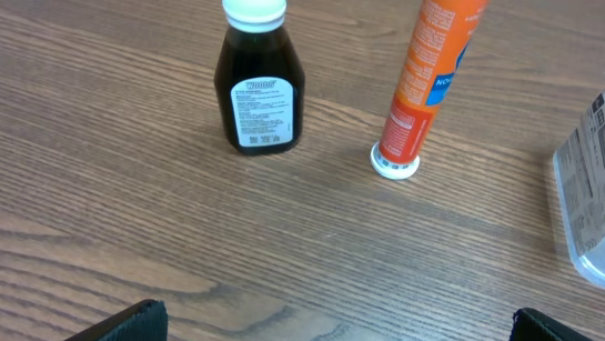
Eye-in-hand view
Input: Is it false or true that the tube lies on the side of the white cap seen at [255, 10] opposite the left?
Output: true
Input: Seen through the front of a slide of this image, which side holds the tube, right or left?
Output: right
